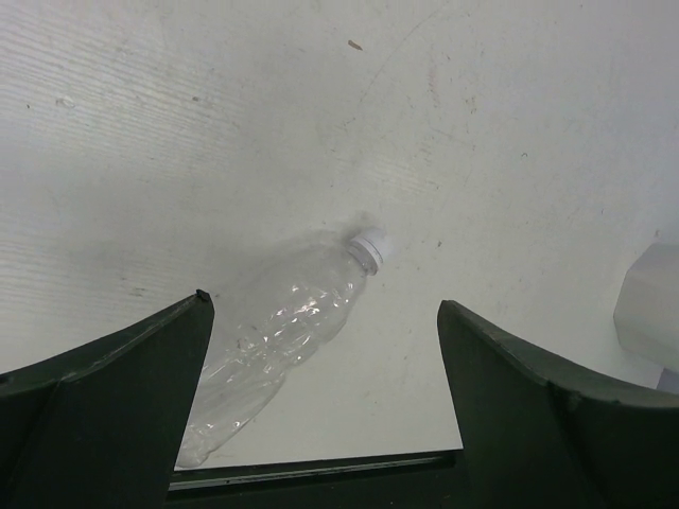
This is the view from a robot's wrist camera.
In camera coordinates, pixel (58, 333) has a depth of 257 mm.
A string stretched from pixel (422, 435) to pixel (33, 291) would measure 376 mm.
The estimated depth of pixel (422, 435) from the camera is 443 mm.
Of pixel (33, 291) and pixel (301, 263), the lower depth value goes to pixel (33, 291).
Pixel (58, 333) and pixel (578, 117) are 506 mm apart.
